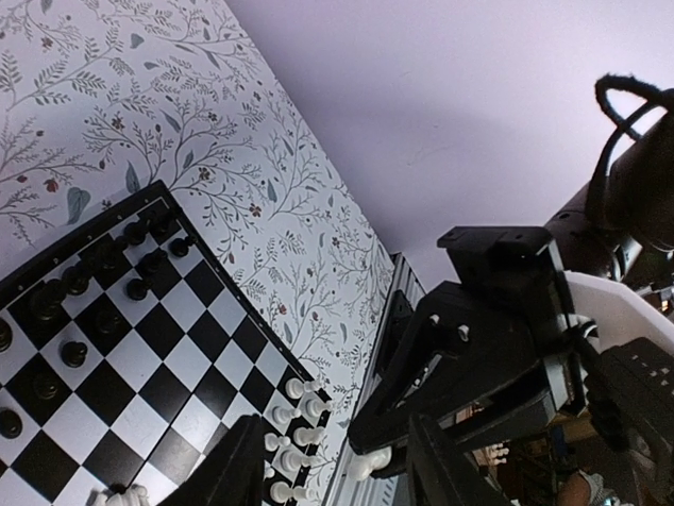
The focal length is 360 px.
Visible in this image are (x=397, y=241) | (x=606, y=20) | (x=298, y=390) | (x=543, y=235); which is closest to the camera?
(x=543, y=235)

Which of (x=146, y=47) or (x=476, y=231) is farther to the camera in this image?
(x=146, y=47)

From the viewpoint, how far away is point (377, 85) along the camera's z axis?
57.9cm

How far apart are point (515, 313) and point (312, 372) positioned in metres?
0.296

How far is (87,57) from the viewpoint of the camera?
25.6cm

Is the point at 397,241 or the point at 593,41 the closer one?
the point at 593,41

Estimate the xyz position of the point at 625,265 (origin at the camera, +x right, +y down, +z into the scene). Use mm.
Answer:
(150, 7, 148)

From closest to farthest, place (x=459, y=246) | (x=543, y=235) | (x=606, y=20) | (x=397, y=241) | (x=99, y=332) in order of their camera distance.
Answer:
(x=543, y=235)
(x=459, y=246)
(x=99, y=332)
(x=606, y=20)
(x=397, y=241)

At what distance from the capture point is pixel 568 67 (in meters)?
0.464

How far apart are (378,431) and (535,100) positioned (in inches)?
23.48

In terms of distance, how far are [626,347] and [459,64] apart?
56.5 centimetres

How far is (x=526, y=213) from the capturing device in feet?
2.032

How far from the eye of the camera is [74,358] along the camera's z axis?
0.169 meters

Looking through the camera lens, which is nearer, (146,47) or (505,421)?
(505,421)

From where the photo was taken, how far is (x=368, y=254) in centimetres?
61.2

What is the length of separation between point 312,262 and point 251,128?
7.69 inches

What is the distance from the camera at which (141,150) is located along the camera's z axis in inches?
11.44

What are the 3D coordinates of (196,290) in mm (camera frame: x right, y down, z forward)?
(-113, 30, 276)

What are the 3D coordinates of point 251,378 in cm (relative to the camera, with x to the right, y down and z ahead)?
(-7.2, 10.6, 28.8)

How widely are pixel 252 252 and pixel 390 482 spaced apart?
0.348 m

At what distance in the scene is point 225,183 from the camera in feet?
1.233

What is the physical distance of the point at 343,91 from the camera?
60.1cm

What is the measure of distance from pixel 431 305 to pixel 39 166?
0.278 meters
